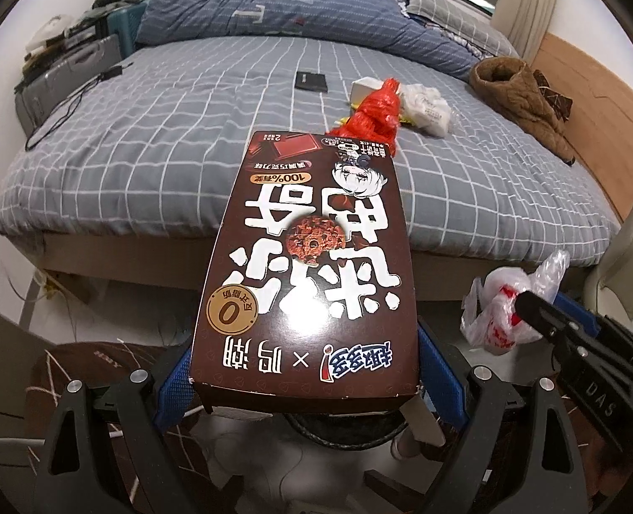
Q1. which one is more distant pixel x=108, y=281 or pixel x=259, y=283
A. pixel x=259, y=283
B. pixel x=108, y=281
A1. B. pixel x=108, y=281

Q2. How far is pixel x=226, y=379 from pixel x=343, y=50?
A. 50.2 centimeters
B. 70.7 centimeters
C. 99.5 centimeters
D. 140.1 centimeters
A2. C. 99.5 centimeters

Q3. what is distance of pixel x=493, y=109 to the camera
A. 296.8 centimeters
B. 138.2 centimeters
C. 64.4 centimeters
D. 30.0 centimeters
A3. C. 64.4 centimeters

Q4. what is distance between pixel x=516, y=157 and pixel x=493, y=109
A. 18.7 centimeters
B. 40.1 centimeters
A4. B. 40.1 centimeters

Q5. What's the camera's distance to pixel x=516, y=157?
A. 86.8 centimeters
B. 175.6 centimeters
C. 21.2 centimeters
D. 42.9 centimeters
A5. D. 42.9 centimeters

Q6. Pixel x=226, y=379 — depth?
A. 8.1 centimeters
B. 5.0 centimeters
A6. A. 8.1 centimeters

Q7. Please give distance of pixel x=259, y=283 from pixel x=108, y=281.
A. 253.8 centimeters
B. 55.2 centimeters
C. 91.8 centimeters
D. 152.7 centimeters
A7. C. 91.8 centimeters

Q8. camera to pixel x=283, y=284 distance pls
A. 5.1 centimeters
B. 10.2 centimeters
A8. B. 10.2 centimeters

